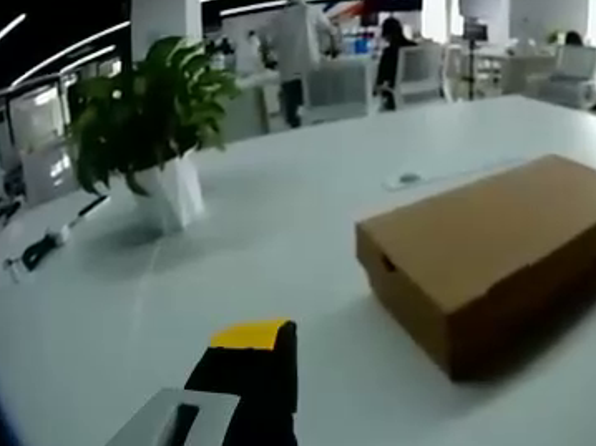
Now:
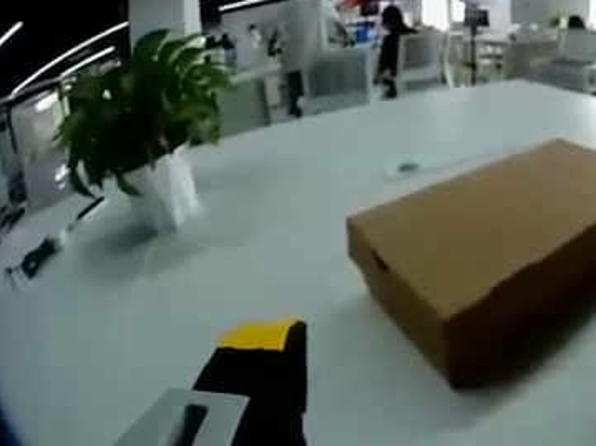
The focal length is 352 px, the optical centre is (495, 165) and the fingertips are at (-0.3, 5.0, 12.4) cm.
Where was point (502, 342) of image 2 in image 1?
[497, 340]
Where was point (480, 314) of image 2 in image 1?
[477, 311]
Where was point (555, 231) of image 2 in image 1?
[548, 238]
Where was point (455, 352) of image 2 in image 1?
[455, 348]
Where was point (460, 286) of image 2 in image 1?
[462, 284]
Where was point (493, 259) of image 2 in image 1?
[491, 261]
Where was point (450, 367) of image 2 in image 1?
[451, 362]
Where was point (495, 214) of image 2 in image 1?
[493, 223]
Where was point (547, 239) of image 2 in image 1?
[540, 245]
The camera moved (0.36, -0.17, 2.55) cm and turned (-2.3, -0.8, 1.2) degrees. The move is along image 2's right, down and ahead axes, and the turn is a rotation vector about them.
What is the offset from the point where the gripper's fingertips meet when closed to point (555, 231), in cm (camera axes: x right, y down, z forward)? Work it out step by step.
Same point in image 1: (548, 238)
Lens distortion: small
Corrected for the turn = (548, 238) rotated by (2.3, 0.8, -1.2) degrees = (554, 222)
Shift in y = 222 - 231 = -9 px, too small to triangulate
Depth by eye ~ 28.1 cm
Right of the camera ~ 4.9 cm
Down from the camera ~ 5.4 cm
From the fingertips = (right, down, depth) - fingertips = (4.9, 5.4, 28.1) - (-0.3, 5.0, 12.4) = (5.2, 0.4, 15.7) cm
Between the fingers? no
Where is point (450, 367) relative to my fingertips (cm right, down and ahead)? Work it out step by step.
Same point in image 1: (451, 362)
Lens distortion: large, but it mostly cancels out here
Corrected for the turn = (451, 362) rotated by (2.3, 0.8, -1.2) degrees = (461, 344)
Shift in y = 344 - 367 = -23 px
Pixels from centre = 344 - 165 = 179 px
Depth = (focal length * move down - pixels from centre * move ahead) / shift = (352 * (-0.17) - 179 * 2.55) / (-23) = (-59.84 - 456.45) / (-23) = -516.29 / (-23) = 22.4 cm
Right of the camera ~ -3.2 cm
Down from the camera ~ 14.6 cm
From the fingertips = (right, down, depth) - fingertips = (-3.2, 14.6, 22.4) - (-0.3, 5.0, 12.4) = (-2.9, 9.6, 10.0) cm
Between the fingers? no
